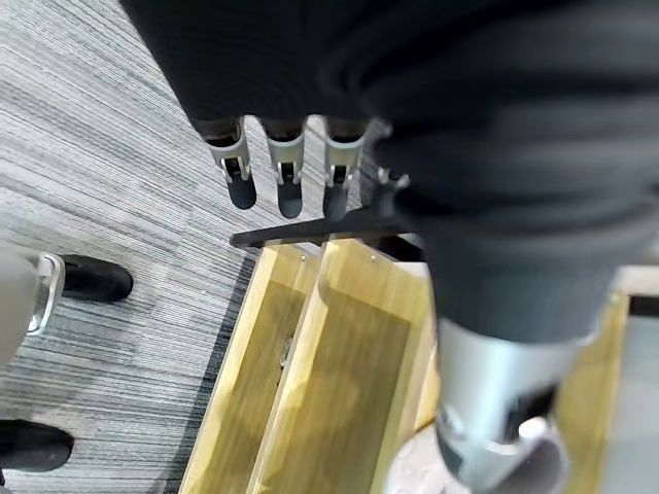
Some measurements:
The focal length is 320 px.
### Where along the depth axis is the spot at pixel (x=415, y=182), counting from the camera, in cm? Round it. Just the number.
6

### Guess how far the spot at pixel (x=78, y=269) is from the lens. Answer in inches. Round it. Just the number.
18

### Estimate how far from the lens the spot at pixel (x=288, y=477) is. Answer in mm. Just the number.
372

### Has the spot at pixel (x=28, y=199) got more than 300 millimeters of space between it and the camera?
Yes.

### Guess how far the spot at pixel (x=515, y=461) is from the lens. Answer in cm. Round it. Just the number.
9

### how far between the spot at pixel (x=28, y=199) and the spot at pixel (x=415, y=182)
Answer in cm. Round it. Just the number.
60

